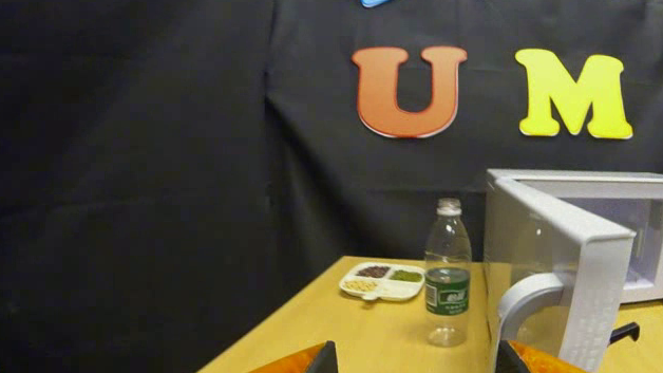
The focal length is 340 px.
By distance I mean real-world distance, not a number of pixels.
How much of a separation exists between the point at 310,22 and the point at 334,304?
880 mm

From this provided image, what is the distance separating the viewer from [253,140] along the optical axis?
908mm

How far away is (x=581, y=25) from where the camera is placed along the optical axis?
0.71 metres

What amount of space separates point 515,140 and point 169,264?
957 mm

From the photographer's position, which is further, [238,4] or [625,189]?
[238,4]

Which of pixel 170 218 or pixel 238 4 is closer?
pixel 170 218

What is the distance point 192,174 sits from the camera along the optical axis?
30.87 inches

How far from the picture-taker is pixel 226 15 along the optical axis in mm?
808

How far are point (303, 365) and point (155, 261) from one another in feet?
2.37

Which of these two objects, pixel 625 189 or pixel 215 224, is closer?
pixel 625 189

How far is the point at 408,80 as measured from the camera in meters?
0.89

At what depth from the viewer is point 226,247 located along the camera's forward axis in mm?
840

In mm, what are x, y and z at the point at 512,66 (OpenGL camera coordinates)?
(485, 401, -798)

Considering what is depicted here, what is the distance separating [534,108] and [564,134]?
119 mm

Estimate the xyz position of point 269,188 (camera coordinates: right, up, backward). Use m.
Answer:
(-0.175, -0.006, -0.939)

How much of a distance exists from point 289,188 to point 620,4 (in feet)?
4.14

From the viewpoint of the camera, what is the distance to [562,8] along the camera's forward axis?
2.391 ft

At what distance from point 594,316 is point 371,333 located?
0.40 metres

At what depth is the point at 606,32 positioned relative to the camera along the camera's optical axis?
2.224 feet

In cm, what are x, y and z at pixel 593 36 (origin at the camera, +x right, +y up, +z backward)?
(74.3, 54.9, -69.7)

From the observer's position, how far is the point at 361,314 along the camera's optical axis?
0.52 meters
